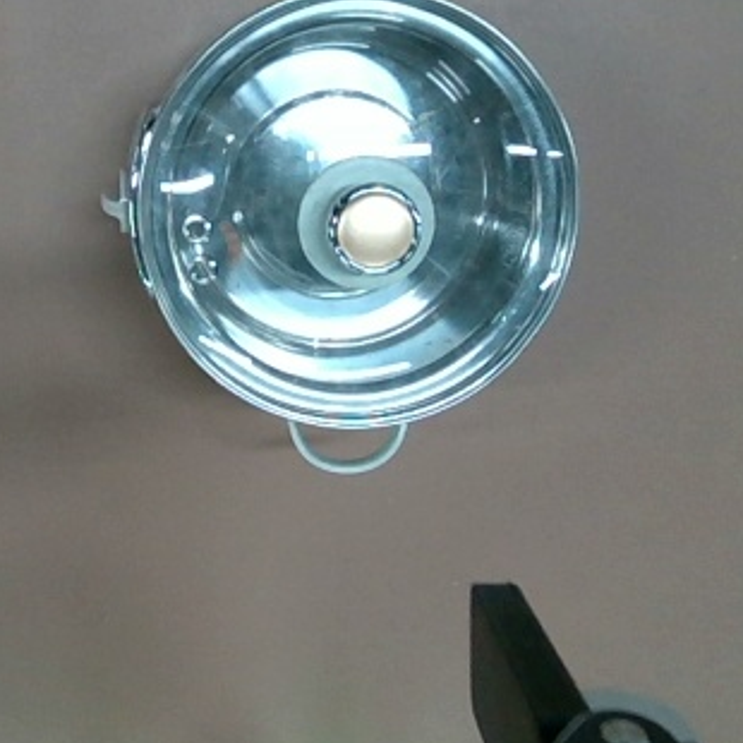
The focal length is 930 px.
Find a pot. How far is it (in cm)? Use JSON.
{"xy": [346, 207], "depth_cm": 46.3}
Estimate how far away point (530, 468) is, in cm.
67.1
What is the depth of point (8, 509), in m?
0.657
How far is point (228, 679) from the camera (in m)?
0.688
